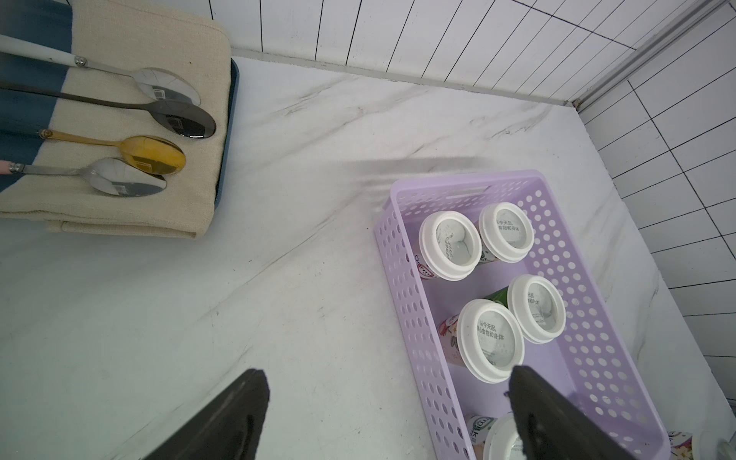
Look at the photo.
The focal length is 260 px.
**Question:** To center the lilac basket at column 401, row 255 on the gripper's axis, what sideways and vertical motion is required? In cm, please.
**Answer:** right 2.4cm / down 5.3cm

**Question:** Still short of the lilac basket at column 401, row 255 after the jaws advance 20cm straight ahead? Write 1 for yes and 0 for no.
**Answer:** 0

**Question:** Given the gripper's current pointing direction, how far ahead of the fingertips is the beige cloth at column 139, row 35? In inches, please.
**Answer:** 10.6in

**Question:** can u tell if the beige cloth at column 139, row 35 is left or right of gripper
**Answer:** left

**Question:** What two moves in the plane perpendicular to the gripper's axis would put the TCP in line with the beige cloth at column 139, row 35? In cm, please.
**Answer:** left 25.3cm / up 13.7cm

